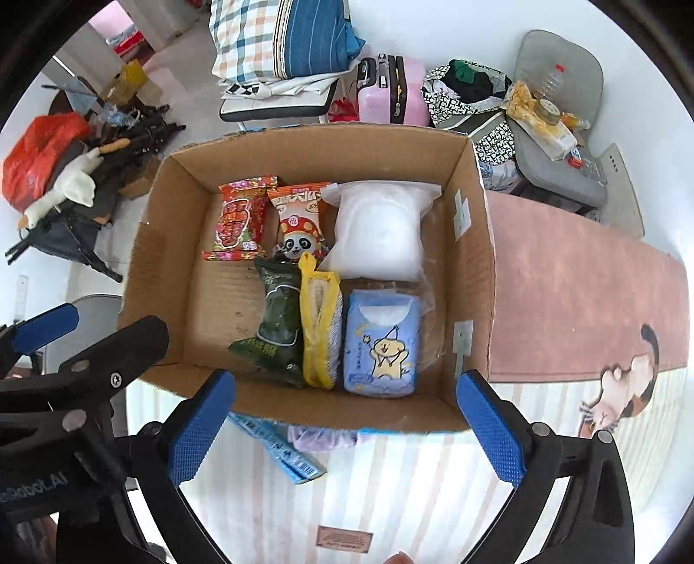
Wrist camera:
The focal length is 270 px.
Give an estimate of the distance between the green packet seen at (276, 349) and the blue tissue pack seen at (381, 336). Answer in cm. No need to be exact. Don't use digits. ten centimetres
Please estimate the real-world length of the blue tissue pack seen at (381, 336), taking its longest visible dimension. Answer in cm. No need to be exact. Don't use digits. ten centimetres
Teleop here, how wide is the blue tissue pack seen at (381, 336) so I can set the jaws (cm)? No need to be exact. Don't use digits. seven centimetres
Give me the range from the camera to the green packet seen at (276, 349). Answer in cm. No need to be exact. Don't use digits. twenty-five centimetres
